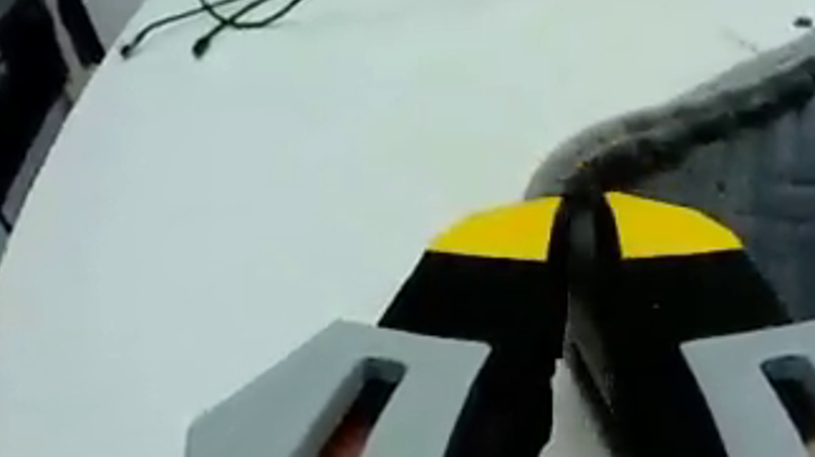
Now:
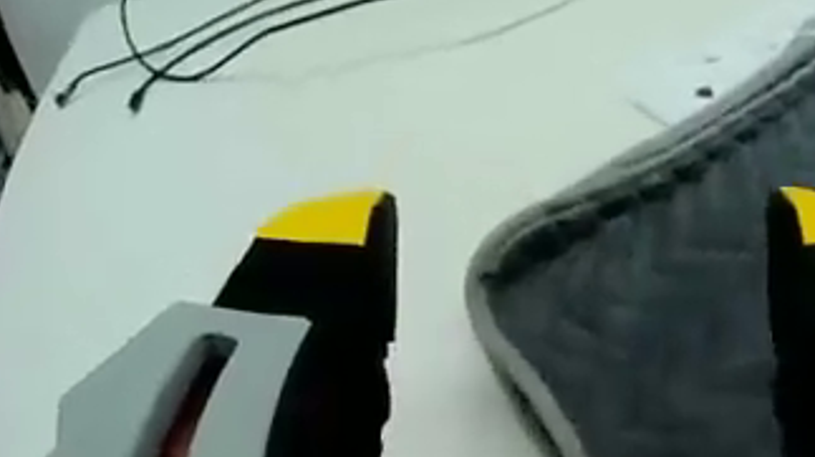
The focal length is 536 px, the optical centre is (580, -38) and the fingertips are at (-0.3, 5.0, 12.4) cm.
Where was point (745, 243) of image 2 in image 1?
out of view
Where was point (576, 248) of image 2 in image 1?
[659, 176]
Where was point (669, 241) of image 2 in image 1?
[768, 172]
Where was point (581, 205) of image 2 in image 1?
[668, 123]
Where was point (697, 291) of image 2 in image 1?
[797, 228]
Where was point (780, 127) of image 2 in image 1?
out of view
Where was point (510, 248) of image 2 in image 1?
[582, 169]
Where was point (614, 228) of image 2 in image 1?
[704, 155]
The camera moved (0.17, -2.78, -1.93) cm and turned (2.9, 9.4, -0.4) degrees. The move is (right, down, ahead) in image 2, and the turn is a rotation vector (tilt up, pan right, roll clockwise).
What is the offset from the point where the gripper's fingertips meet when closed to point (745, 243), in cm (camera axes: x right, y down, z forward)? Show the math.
Same point in image 1: out of view, so can't triangulate
Depth by eye ≈ 17.1 cm
Right of the camera ≈ 6.1 cm
Down from the camera ≈ 10.3 cm
From the fingertips = (right, down, depth) - fingertips = (6.1, 10.3, 17.1) - (-0.3, 5.0, 12.4) = (6.4, 5.3, 4.7) cm
Between the fingers? no
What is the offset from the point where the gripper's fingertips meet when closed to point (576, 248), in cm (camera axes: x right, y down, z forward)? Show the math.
Same point in image 1: (659, 176)
Lens distortion: too large to triangulate
Depth by eye ≈ 16.2 cm
Right of the camera ≈ -0.1 cm
Down from the camera ≈ 9.6 cm
From the fingertips = (right, down, depth) - fingertips = (-0.1, 9.6, 16.2) - (-0.3, 5.0, 12.4) = (0.2, 4.6, 3.8) cm
Between the fingers? no
